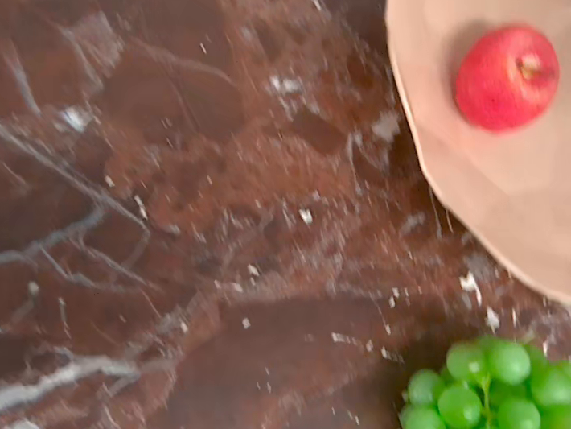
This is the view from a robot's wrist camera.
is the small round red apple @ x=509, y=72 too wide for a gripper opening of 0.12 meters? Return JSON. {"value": false}
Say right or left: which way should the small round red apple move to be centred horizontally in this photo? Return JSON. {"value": "left"}
